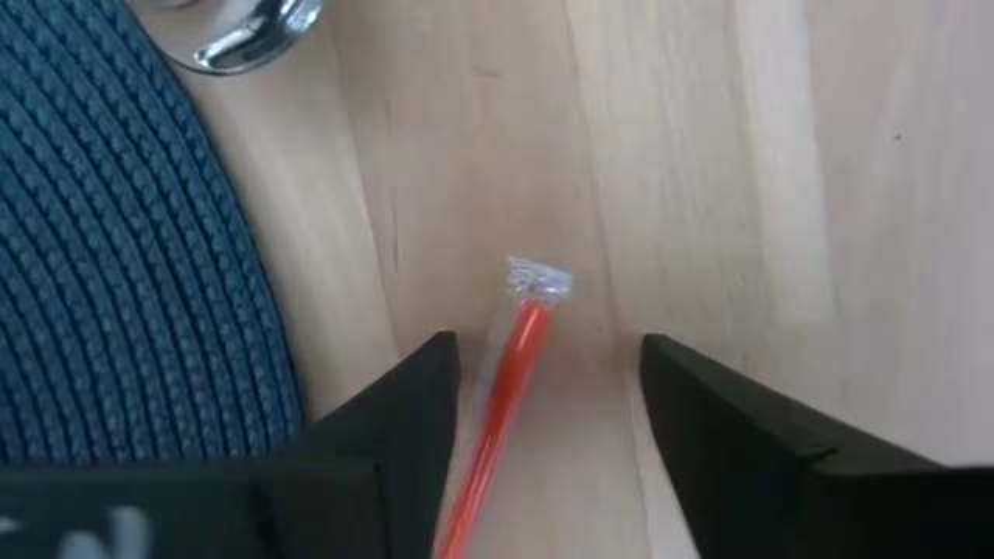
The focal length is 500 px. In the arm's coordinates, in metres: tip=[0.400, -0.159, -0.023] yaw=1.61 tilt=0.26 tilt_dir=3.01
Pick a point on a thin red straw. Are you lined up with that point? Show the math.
Thin red straw: at (530, 326)
Spot straight below the gripper: (544, 363)
Gap right in the picture ~ -0.004 m
Gap up in the picture ~ 0.010 m
Picture right, in the arm's axes = (cos(yaw), sin(yaw)) = (cos(1.61), sin(1.61)) = (-0.039, 0.999)
Picture up, in the arm's axes = (-sin(yaw), cos(yaw)) = (-0.999, -0.039)
Move = gap right * picture right + gap up * picture up = -0.004 * (-0.039, 0.999) + 0.010 * (-0.999, -0.039) = (-0.010, -0.004) m
Target = tip + move = (0.400, -0.159) + (-0.010, -0.004) = (0.390, -0.163) m
Distance to move = sqrt((-0.010)**2 + (-0.004)**2) = 0.011 m
Lined up (within 0.02 m)? 0.011 < 0.02, so yes
